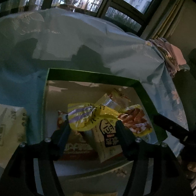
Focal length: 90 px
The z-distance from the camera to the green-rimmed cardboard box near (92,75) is 220 mm.
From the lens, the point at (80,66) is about 328 mm away.
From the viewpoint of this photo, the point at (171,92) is 487 mm away.
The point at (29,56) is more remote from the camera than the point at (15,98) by 77 mm.
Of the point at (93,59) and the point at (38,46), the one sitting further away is the point at (93,59).
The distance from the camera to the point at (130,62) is 408 mm.
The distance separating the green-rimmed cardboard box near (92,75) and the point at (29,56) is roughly 241 mm.
